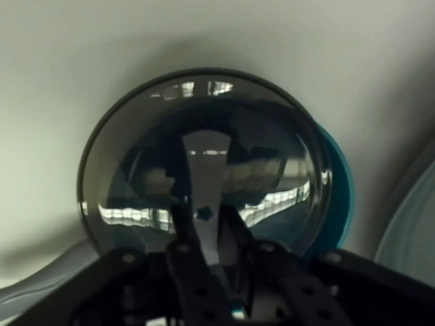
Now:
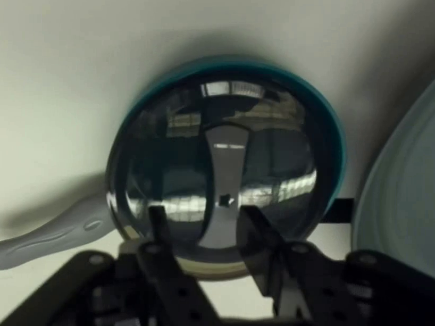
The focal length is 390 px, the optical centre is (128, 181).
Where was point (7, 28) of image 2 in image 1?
[81, 97]
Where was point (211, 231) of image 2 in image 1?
hidden
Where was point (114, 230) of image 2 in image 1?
hidden
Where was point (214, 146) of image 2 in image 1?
moved
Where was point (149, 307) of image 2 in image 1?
on the gripper
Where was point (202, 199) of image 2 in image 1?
hidden
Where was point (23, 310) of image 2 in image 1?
on the gripper
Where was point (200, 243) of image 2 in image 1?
hidden
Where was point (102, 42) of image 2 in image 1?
hidden
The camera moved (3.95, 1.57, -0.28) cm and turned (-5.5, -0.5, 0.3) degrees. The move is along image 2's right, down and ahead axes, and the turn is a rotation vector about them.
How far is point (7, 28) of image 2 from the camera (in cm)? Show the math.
Match in image 1: (81, 97)
Lens distortion: small
Corrected for the turn = (81, 97) rotated by (5.5, 0.5, -0.3) degrees = (83, 57)
Disparity in x = 83 - 7 = 76 px
Pixels from centre = 83 - 128 = -45 px
Depth = (focal length × move right - pixels from centre × move ahead) / disparity = (390 × 3.95 - (-45) × (-0.28)) / 76 = (1540.5 - 12.6) / 76 = 1527.9 / 76 = 20.1 cm
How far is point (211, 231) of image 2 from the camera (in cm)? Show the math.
Match in image 1: hidden, so can't triangulate
Depth ≈ 19.7 cm
